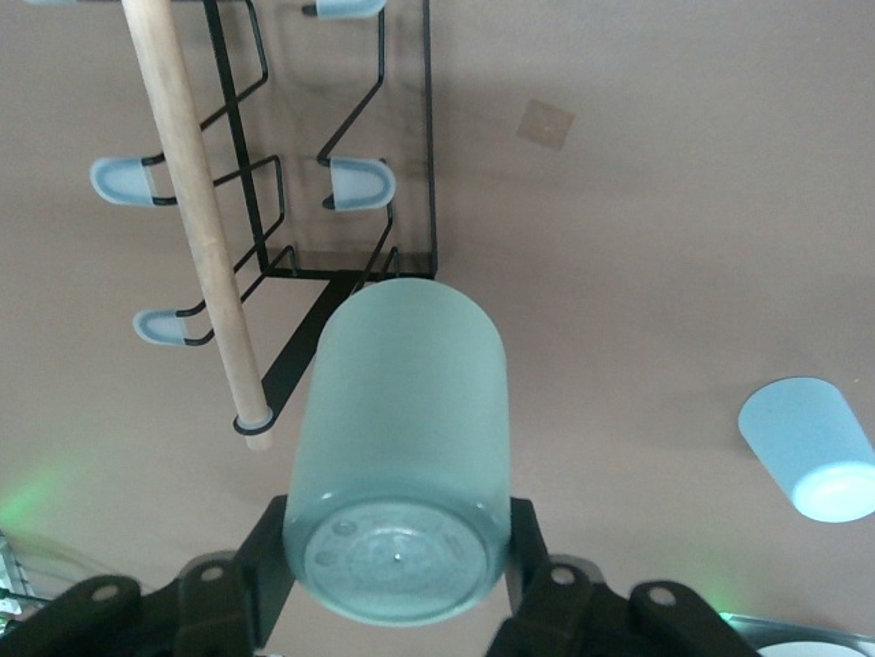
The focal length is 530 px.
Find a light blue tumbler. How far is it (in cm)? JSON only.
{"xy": [397, 534], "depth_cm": 12.9}
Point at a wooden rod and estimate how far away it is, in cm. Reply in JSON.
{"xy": [244, 375], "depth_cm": 22.9}
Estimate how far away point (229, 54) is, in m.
0.327
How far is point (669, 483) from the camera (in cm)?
47.1
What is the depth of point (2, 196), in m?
0.398
